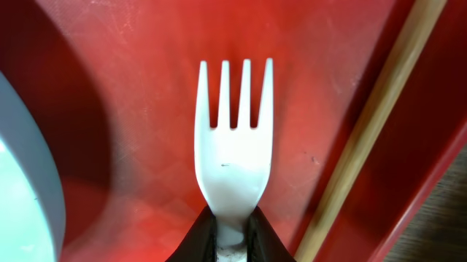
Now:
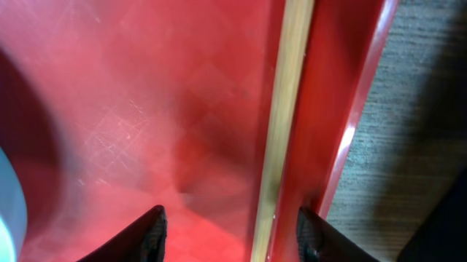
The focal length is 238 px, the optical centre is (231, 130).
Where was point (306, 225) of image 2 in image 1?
on the gripper
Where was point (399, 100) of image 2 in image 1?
[451, 177]
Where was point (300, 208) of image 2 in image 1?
on the gripper
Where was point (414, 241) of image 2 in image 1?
out of view
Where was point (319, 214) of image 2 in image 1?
on the gripper
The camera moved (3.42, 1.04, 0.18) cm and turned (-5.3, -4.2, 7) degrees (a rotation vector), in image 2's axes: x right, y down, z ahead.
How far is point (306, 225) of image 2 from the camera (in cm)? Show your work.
Same point in image 1: it moves with the camera, so can't triangulate
Depth ≈ 8.3 cm
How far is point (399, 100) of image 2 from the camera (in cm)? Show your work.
Same point in image 1: (451, 177)
Lens distortion: small
With the camera's turn undone = (451, 177) rotated by (5.3, 4.2, -7) degrees = (487, 127)
Disparity in x = 487 - 399 = 88 px
Pixels from centre = 487 - 231 = 256 px
Depth = (focal length × move right - pixels from centre × move ahead) / disparity = (238 × 3.42 - 256 × 0.18) / 88 = (813.96 - 46.08) / 88 = 767.88 / 88 = 8.7 cm
